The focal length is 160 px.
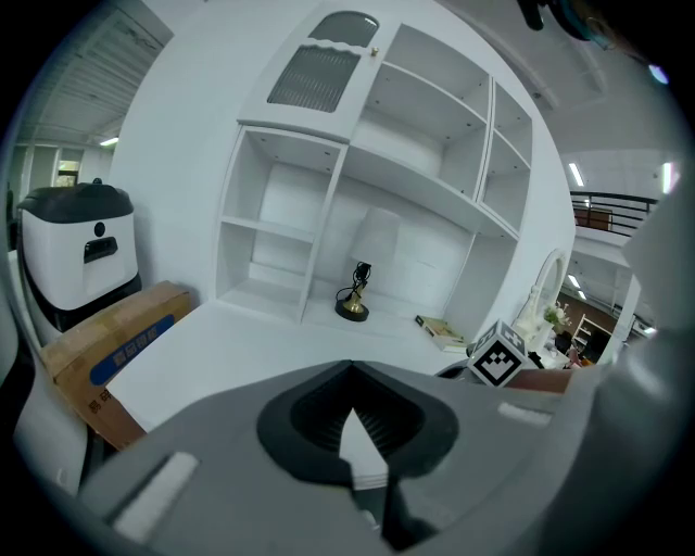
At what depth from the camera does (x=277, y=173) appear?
0.53 meters

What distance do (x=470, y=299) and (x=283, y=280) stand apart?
2.689 ft

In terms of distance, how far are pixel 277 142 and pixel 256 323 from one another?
1.630 ft

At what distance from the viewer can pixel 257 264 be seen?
2.006 feet

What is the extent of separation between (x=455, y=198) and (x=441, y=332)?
1.750ft

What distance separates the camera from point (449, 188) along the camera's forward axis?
378 millimetres

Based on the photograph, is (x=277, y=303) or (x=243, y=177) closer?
(x=243, y=177)

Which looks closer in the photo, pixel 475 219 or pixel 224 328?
pixel 224 328

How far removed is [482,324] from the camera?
0.55 m

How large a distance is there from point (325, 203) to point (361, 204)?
28.3 centimetres

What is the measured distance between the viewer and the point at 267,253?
0.62 meters

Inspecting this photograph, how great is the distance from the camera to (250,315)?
0.42 m

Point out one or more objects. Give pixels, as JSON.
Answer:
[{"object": "cardboard box", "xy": [110, 349]}]

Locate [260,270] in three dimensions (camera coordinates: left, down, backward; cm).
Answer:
(36.2, -4.0, -61.6)

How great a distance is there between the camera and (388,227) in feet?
1.55

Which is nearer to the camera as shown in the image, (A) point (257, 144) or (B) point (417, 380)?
(B) point (417, 380)

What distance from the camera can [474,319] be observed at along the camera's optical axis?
1.972ft

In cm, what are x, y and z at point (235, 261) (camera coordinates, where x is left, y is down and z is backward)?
(38.0, -6.5, -48.0)
